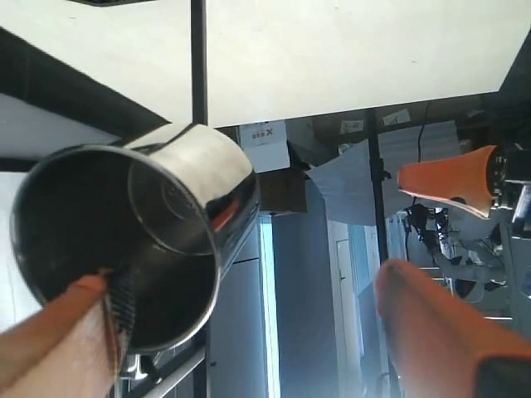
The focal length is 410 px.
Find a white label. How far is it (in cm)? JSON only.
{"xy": [401, 116], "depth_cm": 166.7}
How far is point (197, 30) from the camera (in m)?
0.339
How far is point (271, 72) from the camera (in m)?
0.615
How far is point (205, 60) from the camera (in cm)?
34.0
